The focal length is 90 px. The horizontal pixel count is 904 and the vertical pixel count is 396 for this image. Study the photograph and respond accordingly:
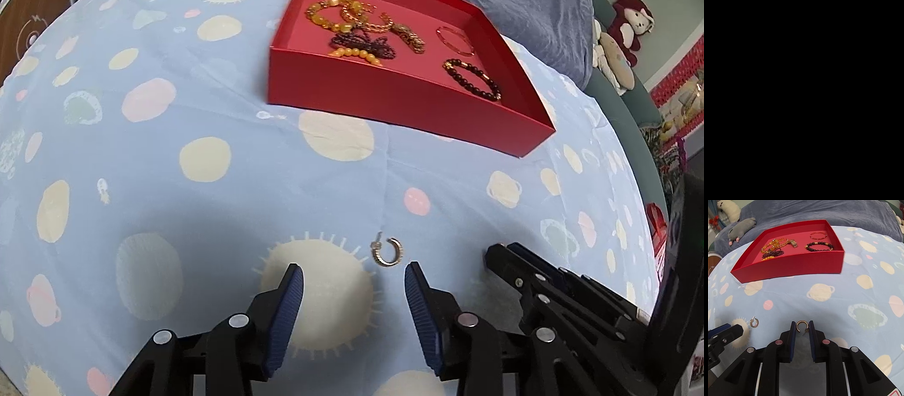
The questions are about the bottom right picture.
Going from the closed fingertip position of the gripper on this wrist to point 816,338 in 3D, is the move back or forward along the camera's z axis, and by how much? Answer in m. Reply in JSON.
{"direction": "back", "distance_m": 0.044}

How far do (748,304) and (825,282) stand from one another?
6.02 inches

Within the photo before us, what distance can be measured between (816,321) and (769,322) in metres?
0.074

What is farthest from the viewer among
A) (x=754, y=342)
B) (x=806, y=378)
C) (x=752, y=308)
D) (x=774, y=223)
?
(x=774, y=223)

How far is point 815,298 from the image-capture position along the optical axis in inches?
5.73

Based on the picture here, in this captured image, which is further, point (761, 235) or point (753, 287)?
point (761, 235)

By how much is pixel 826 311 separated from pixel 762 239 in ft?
1.102

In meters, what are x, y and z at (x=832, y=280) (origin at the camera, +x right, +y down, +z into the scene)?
(0.046, -0.030, 0.158)

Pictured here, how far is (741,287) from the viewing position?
19.5cm

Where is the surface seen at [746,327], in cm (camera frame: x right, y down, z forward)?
(-10.7, 5.2, 13.9)

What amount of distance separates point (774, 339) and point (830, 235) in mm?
282

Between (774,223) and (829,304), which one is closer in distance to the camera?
(829,304)

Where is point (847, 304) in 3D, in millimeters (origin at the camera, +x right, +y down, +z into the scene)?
(64, 9, 133)

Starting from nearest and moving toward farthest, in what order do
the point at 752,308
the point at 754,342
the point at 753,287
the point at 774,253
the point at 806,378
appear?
1. the point at 806,378
2. the point at 754,342
3. the point at 752,308
4. the point at 753,287
5. the point at 774,253

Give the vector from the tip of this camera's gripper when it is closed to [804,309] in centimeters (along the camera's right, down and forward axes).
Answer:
(0.1, -2.4, 1.2)

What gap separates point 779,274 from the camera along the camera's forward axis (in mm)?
175

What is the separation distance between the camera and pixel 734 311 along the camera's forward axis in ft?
0.529

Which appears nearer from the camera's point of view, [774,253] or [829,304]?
[829,304]

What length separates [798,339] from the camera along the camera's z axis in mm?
118

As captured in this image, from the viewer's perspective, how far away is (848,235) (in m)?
0.247

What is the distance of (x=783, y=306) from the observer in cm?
14.8

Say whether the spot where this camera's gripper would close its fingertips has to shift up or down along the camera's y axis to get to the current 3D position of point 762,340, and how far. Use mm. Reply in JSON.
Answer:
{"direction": "down", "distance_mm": 25}

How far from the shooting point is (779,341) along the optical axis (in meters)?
0.076

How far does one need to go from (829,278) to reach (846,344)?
111mm

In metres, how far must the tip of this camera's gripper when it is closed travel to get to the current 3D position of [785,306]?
0.044

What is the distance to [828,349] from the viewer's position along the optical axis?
0.068 metres

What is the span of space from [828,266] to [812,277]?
0.037m
